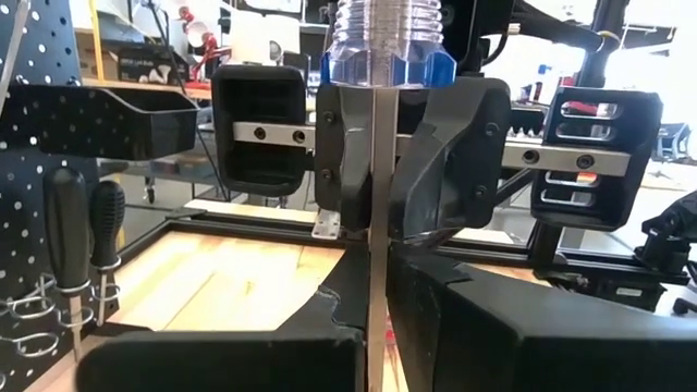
(1) Where's the peg board at x=24, y=234 relative to the claw, left or right?
Solution: left
(2) how far from the handle at x=380, y=44 are the gripper tips right now
Solution: about 6.2 cm
(3) how far forward along the gripper's axis is the peg board at x=24, y=234 relative to the finger tips
Solution: about 17.4 cm
